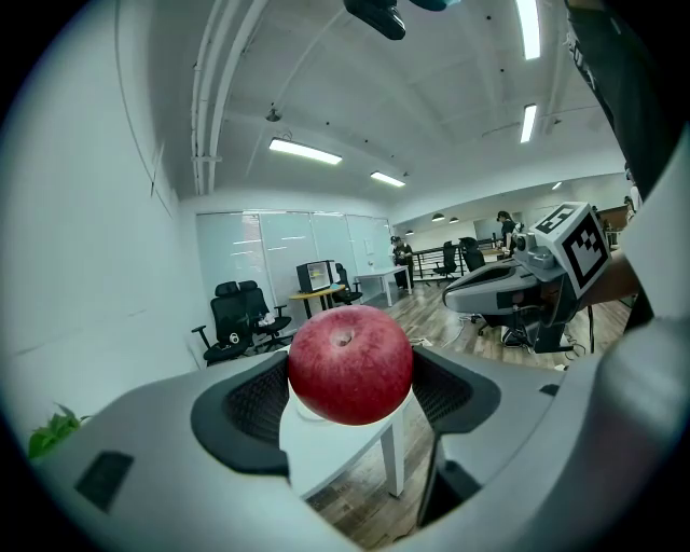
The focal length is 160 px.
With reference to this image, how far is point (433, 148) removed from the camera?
3134 mm

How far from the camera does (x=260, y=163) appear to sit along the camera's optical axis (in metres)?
2.50

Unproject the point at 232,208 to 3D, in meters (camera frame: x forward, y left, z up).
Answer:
(2.217, 1.855, 1.049)

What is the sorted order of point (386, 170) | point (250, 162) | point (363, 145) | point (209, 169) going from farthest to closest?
point (386, 170) > point (363, 145) > point (250, 162) > point (209, 169)

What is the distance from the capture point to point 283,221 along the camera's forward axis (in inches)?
111.30

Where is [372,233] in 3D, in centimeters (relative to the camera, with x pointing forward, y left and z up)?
(445.8, -72.0, 111.9)

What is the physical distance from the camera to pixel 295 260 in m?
2.97

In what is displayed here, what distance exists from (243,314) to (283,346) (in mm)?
857

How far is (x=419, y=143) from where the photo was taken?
3.02 meters

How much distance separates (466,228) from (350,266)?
4.46 metres

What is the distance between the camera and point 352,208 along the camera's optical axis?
4.05m

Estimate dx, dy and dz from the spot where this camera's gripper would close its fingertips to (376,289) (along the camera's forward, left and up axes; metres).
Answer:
(4.247, -0.807, -0.392)

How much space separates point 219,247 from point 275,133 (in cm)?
198.8

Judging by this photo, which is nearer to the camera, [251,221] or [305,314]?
[251,221]

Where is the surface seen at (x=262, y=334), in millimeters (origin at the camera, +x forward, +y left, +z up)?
(2270, 1307, -958)

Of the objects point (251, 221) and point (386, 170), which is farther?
point (386, 170)

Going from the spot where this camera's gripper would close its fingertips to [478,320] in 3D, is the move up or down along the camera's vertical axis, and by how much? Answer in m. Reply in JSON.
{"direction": "down", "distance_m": 0.566}

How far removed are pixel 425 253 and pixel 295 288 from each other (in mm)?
4274

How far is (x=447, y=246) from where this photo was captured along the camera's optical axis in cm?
387.3

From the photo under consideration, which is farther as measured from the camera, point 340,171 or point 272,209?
point 340,171

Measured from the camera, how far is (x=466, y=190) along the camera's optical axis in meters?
3.32

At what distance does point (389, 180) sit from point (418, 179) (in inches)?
58.98

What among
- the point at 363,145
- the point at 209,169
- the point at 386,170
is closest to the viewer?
the point at 209,169

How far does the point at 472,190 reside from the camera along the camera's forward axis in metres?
3.21

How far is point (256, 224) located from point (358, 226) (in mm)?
2488

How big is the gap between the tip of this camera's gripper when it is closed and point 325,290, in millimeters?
2456

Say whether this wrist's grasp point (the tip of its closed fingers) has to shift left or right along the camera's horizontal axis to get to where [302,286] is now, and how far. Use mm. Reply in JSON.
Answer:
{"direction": "left", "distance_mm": 736}
